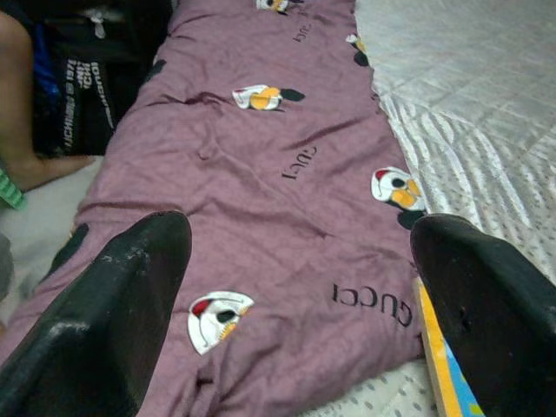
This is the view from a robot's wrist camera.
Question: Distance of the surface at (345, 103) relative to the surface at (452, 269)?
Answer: Roughly 63.1 cm

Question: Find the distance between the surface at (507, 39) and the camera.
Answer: Roughly 94.4 cm

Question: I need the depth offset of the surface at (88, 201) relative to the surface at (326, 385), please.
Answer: Roughly 19.2 cm

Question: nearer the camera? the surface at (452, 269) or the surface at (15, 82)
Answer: The surface at (452, 269)

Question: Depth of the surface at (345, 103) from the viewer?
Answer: Roughly 66.6 cm

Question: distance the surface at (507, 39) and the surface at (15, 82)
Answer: Roughly 125.3 cm

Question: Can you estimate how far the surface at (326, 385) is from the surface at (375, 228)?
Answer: Roughly 21.2 cm

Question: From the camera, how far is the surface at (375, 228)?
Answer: Roughly 45.8 cm

